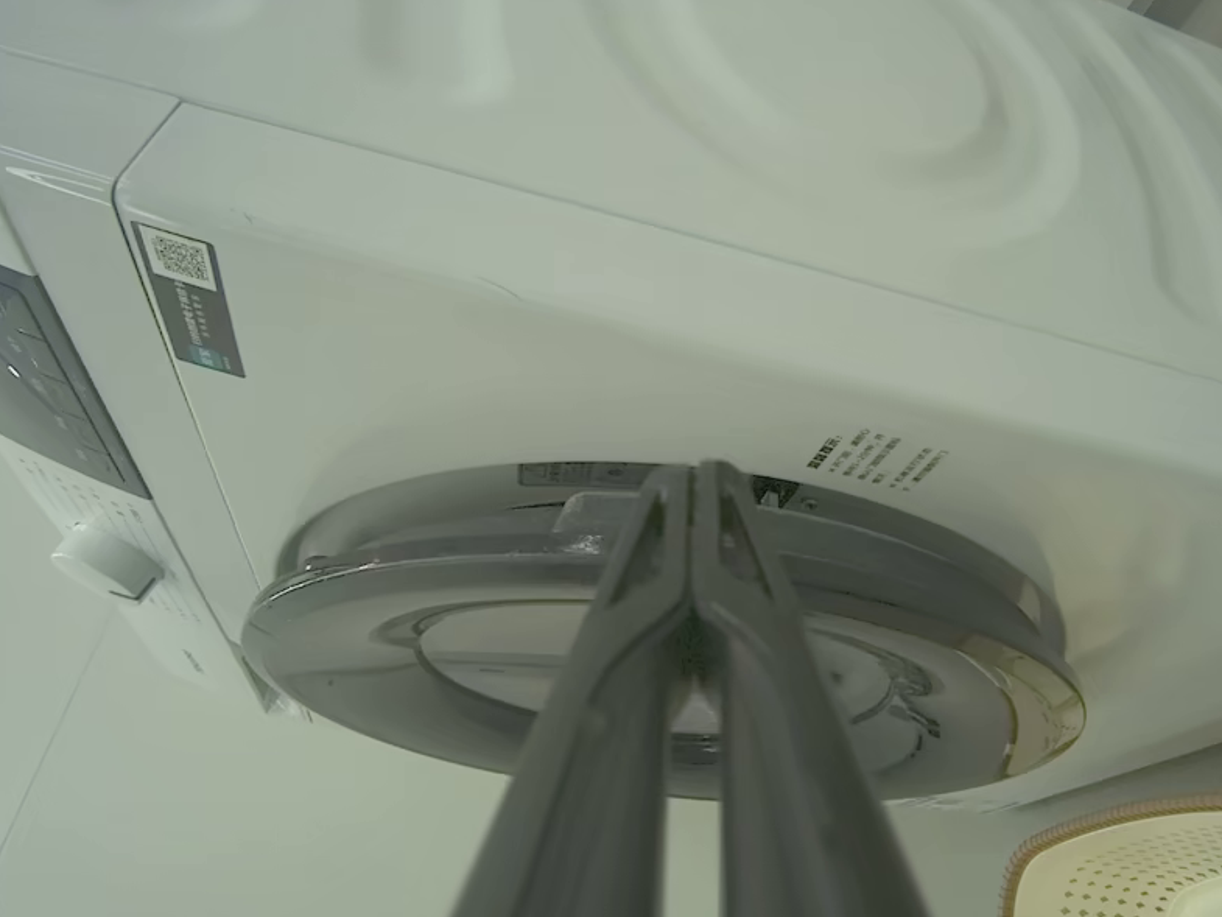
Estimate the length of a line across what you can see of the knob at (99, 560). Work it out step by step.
Actual size ~ 5.1 cm
Opposite edges: (61, 540), (148, 586)
Size in pixels = sqrt((148 - 61)**2 + (586 - 540)**2) = 98 px
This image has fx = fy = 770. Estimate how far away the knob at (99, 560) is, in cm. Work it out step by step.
Distance = focal length * actual size / size in pixels = 770 * 5.1 / 98 = 40.1 cm
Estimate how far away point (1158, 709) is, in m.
0.474
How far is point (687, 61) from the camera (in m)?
0.313
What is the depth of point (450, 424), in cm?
28.2
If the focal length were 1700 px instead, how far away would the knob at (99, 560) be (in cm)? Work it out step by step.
Distance = focal length * actual size / size in pixels = 1700 * 5.1 / 98 = 88.5 cm
